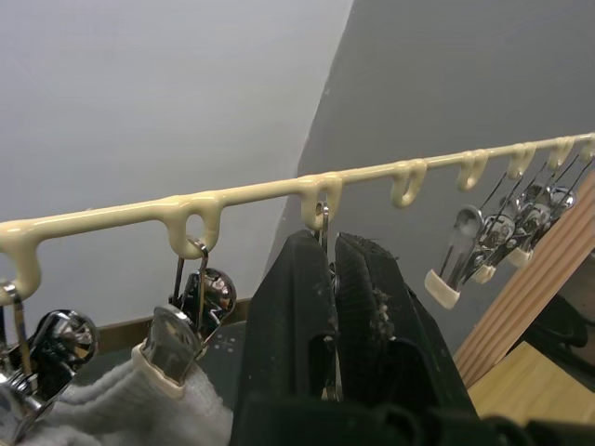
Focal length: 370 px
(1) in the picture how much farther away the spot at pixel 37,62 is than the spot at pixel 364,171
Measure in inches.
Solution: 14.9 inches
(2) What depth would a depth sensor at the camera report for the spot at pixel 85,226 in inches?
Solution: 3.4 inches
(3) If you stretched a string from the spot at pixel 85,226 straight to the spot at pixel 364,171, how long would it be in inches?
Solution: 3.2 inches
